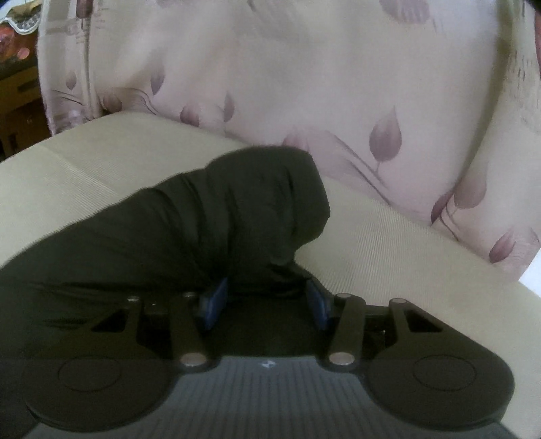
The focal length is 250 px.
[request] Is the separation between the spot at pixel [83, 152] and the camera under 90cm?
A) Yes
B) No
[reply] A) Yes
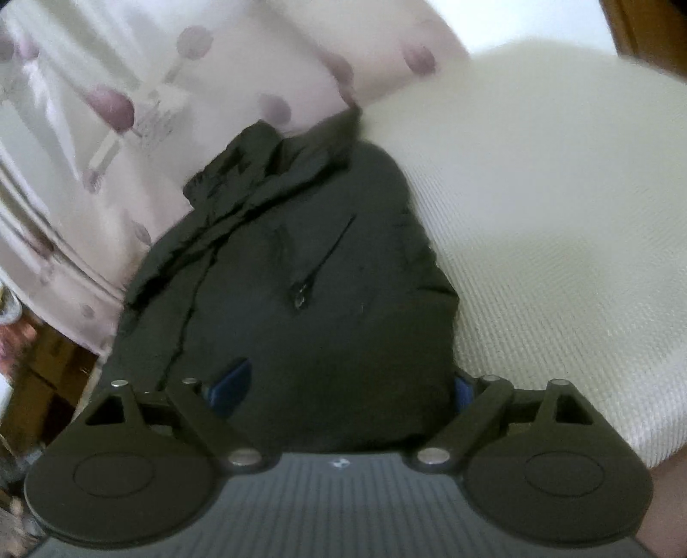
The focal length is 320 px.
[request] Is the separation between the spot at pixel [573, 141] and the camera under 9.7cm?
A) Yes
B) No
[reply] B) No
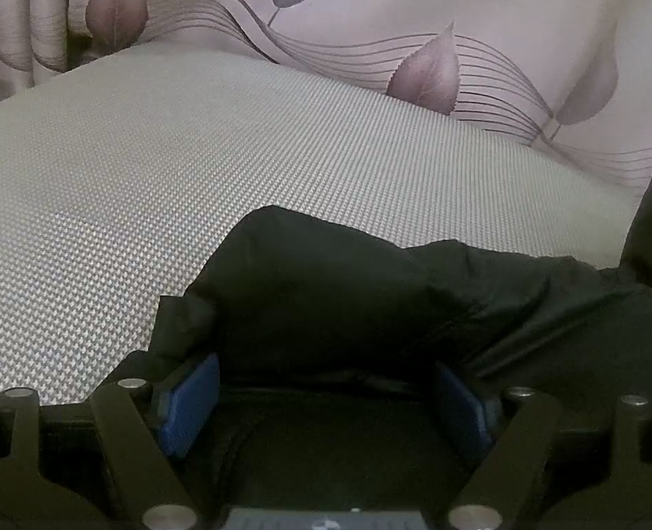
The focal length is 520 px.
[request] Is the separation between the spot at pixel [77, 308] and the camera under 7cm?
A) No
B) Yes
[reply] A) No
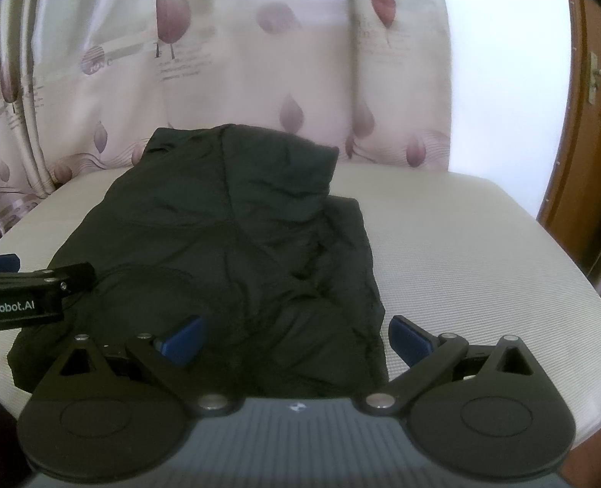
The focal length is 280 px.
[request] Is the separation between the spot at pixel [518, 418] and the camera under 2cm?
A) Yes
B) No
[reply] B) No
